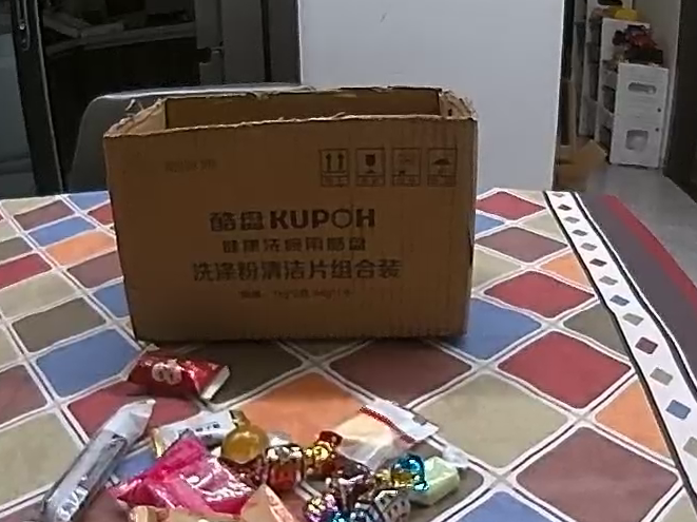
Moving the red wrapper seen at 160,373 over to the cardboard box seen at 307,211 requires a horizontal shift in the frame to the right.
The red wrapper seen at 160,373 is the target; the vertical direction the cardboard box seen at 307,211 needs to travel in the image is down.
